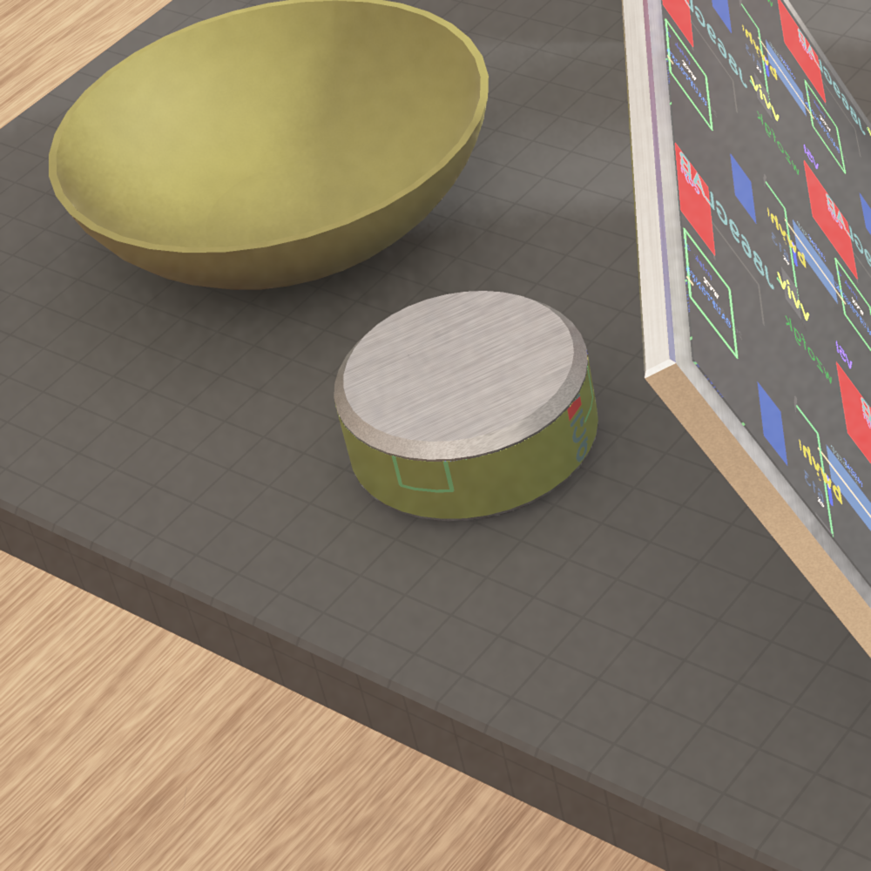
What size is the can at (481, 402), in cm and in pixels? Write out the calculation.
Physical size ≈ 8.3 cm
Edges: (344, 437), (591, 375)
Apparent size = √((591 − 344)² + (437 − 375)²) = 255 px
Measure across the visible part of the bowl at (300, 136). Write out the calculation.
Physical size ≈ 16.4 cm
Edges: (67, 210), (488, 77)
Apparent size = √((488 − 67)² + (210 − 77)²) = 442 px
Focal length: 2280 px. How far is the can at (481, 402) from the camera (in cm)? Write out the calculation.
Depth = focal length × physical size ÷ apparent size = 2280 × 8.3 ÷ 255 = 74.2 cm
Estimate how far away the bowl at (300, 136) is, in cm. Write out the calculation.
Depth = focal length × physical size ÷ apparent size = 2280 × 16.4 ÷ 442 = 84.6 cm
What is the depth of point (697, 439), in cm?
51.9
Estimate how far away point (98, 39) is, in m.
2.61
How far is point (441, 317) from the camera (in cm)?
77.2
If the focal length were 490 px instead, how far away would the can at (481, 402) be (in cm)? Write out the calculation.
Depth = focal length × physical size ÷ apparent size = 490 × 8.3 ÷ 255 = 15.9 cm
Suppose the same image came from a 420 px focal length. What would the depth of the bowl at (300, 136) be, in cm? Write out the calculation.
Depth = focal length × physical size ÷ apparent size = 420 × 16.4 ÷ 442 = 15.6 cm
